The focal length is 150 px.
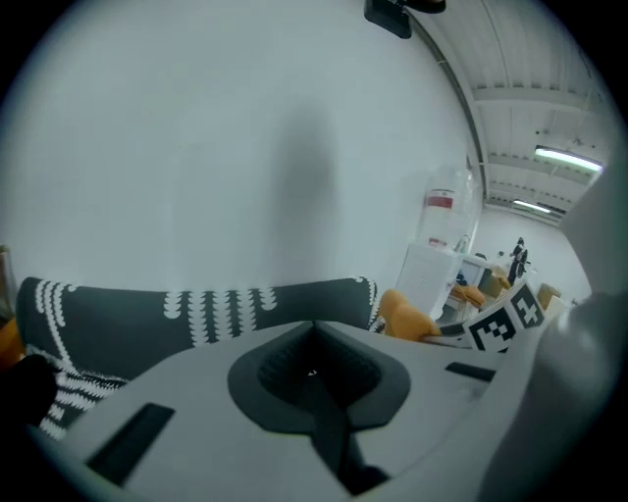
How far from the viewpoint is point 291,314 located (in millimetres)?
445

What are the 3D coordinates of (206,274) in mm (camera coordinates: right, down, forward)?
(-295, 75, 360)

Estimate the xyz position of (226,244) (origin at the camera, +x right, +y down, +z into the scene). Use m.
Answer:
(-0.234, -0.007, 0.370)

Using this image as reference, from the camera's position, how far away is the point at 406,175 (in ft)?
2.140

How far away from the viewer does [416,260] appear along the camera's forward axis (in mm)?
809

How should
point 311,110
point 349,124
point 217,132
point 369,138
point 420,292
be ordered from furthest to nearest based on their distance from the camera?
point 420,292 → point 369,138 → point 349,124 → point 311,110 → point 217,132

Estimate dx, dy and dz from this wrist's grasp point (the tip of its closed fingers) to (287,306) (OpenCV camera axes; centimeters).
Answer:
(-8.7, 13.3, 33.3)

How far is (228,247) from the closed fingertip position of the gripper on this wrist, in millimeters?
360

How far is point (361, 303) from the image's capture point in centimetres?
61.2

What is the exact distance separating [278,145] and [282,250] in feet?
1.010

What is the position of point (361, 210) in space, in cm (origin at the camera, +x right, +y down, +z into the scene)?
(19.7, -14.8, 56.7)

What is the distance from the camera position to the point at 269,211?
404mm

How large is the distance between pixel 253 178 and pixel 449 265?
978 millimetres

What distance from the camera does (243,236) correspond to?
389 millimetres

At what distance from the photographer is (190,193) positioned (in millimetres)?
294

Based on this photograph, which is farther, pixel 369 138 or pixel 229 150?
pixel 369 138

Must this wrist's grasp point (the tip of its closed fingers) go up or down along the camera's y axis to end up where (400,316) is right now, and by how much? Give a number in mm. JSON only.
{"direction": "down", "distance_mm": 81}

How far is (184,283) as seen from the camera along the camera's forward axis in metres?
0.333

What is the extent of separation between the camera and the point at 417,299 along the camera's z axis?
78.2 centimetres

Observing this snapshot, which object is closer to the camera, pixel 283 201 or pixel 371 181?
pixel 283 201

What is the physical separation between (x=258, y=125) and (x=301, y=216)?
0.287m

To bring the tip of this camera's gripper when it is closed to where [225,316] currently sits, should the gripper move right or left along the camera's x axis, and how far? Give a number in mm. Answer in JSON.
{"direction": "left", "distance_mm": 244}

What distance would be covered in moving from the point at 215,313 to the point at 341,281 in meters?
0.461

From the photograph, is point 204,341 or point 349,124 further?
point 349,124

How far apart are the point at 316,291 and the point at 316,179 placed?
1.236 ft

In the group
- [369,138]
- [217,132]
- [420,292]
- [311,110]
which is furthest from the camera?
[420,292]

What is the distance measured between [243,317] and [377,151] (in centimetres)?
76.2
